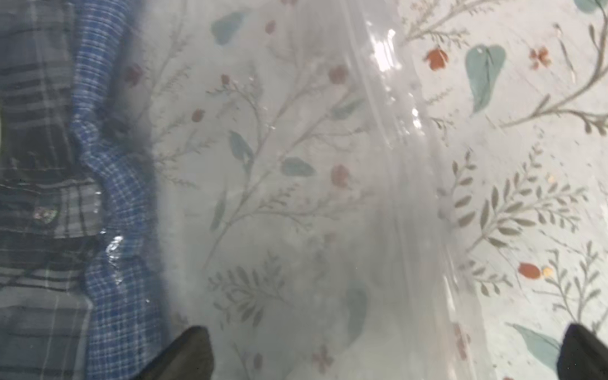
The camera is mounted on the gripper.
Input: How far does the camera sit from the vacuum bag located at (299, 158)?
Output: Its depth is about 22 centimeters.
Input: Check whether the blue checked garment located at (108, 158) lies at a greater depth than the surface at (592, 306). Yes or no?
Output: Yes
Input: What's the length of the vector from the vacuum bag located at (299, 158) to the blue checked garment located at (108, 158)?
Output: About 11 centimeters, straight-line.
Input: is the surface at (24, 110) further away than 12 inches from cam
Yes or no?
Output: No
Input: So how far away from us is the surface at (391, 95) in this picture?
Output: Estimated at 19 centimeters.
